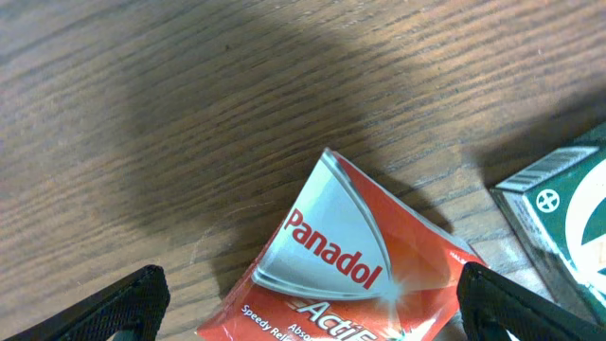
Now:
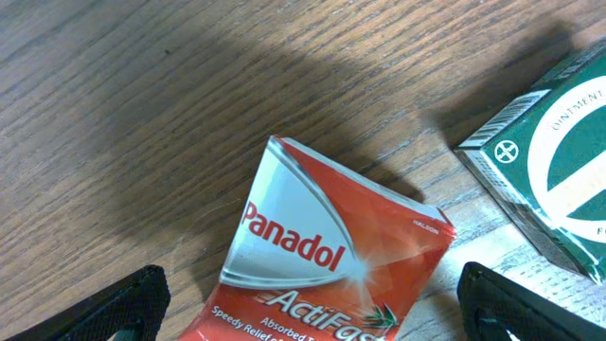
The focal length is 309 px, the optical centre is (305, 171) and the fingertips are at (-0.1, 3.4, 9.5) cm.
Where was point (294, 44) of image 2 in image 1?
[352, 60]
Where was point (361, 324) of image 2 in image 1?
out of view
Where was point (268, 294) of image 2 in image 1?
[300, 301]
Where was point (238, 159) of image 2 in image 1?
[277, 163]
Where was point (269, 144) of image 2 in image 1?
[323, 156]
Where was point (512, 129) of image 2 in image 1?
[557, 180]
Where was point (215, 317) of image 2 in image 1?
[243, 316]
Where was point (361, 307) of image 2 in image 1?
[388, 328]
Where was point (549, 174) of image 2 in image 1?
[586, 229]
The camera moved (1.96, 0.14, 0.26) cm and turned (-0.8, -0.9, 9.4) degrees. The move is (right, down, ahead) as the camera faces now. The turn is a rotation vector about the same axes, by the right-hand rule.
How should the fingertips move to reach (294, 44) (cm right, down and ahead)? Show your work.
In image 1: (352, 60)
Lens distortion: small
Corrected for the turn = (352, 60) rotated by (0.8, 0.9, -9.4) degrees = (338, 48)
Disparity in x = 338 − 294 = 44 px
Pixels from centre = 338 − 305 = 33 px
Depth = (focal length × move right − pixels from centre × move ahead) ÷ disparity = (309 × 1.96 − 33 × 0.26) ÷ 44 = (605.64 − 8.58) ÷ 44 = 597.06 ÷ 44 = 13.6 cm
Right of the camera = (x − centre x) × depth ÷ focal length = (294 − 305) × 13.6 ÷ 309 = -0.5 cm
Down from the camera = (y − centre y) × depth ÷ focal length = (44 − 171) × 13.6 ÷ 309 = -5.6 cm
From the fingertips = (right, down, depth) − fingertips = (-0.5, -5.6, 13.6) − (-0.1, 3.4, 9.5) = (-0.4, -9.0, 4.1) cm
Between the fingers? no
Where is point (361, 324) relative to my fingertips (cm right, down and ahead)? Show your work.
In image 1: out of view, so can't triangulate
Depth by eye ≈ 10.4 cm
Right of the camera = (x − centre x) × depth ÷ focal length = (361 − 305) × 10.4 ÷ 309 = 1.9 cm
Down from the camera = (y − centre y) × depth ÷ focal length = (324 − 171) × 10.4 ÷ 309 = 5.1 cm
From the fingertips = (right, down, depth) − fingertips = (1.9, 5.1, 10.4) − (-0.1, 3.4, 9.5) = (2.0, 1.7, 0.9) cm
Between the fingers? no
